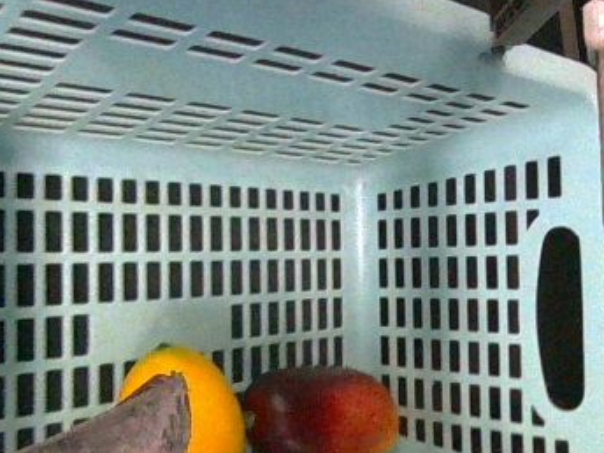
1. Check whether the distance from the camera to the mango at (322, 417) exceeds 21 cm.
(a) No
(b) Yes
b
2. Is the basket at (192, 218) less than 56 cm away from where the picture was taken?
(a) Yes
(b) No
a
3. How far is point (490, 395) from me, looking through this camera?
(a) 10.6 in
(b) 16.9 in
b
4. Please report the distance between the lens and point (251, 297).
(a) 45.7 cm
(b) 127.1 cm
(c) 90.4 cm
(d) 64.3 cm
a
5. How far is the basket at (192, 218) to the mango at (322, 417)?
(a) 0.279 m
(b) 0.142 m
b
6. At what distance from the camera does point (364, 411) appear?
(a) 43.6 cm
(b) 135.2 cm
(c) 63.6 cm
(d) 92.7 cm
a
